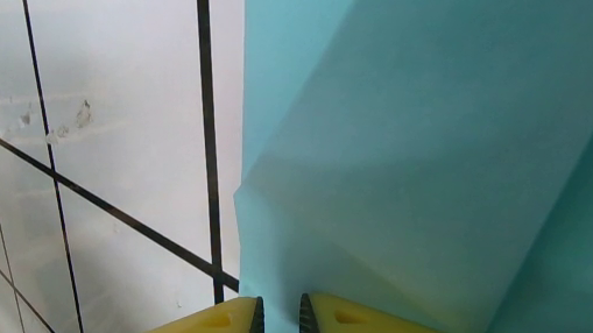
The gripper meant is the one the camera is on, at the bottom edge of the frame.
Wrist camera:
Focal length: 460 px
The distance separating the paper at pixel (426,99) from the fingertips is 0.053 m.
